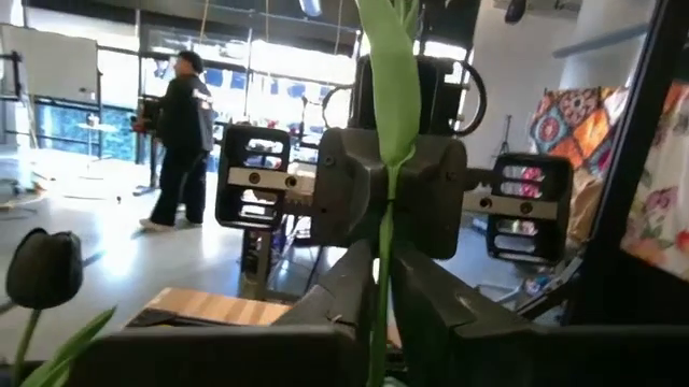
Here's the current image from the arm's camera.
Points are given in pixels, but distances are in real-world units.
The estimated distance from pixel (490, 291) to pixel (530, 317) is 2.45 metres.
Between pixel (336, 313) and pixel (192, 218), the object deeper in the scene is pixel (192, 218).
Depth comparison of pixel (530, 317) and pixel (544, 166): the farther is pixel (530, 317).
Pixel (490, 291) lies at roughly 2.78 metres from the camera.
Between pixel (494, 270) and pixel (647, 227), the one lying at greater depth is pixel (494, 270).
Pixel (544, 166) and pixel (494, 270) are 3.44 metres apart.
